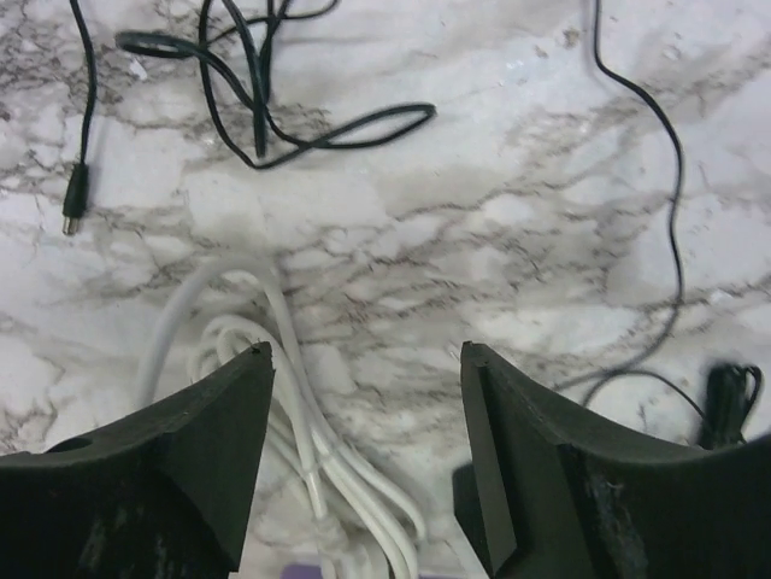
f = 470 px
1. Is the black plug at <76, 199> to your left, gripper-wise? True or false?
True.
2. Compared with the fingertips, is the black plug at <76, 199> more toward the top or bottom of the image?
Top.
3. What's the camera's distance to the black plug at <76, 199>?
21.7 cm.
